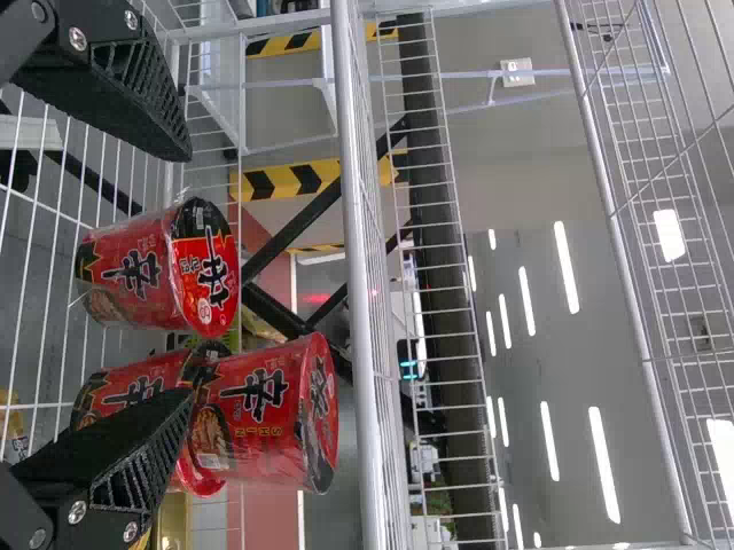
Where in the image do you see any red noodle cups, and how far from the camera (in m)? (161, 266), 0.4 meters
